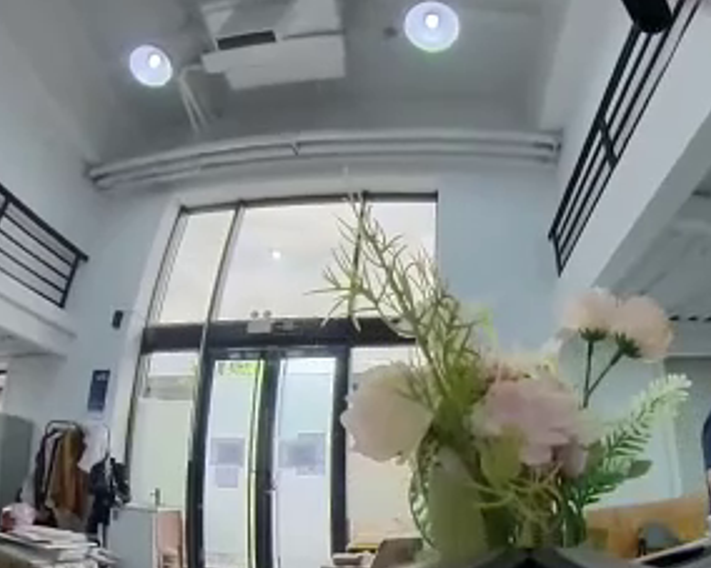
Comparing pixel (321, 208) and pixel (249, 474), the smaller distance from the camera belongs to pixel (249, 474).
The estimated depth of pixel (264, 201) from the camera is 5.20 meters.
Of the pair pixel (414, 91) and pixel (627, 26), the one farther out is pixel (414, 91).
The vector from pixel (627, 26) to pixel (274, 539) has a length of 5.19 meters.
